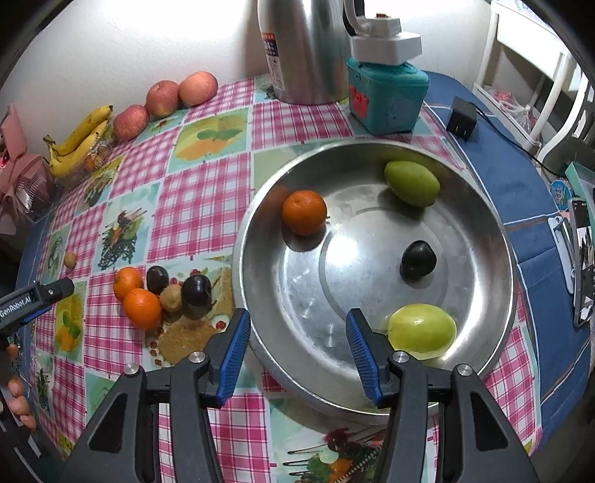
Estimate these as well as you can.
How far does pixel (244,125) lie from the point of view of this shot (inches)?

10.6

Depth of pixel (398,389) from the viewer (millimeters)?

57

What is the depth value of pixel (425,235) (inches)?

7.2

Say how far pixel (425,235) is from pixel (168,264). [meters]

0.248

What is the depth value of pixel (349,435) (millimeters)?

123

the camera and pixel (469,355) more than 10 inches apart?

no

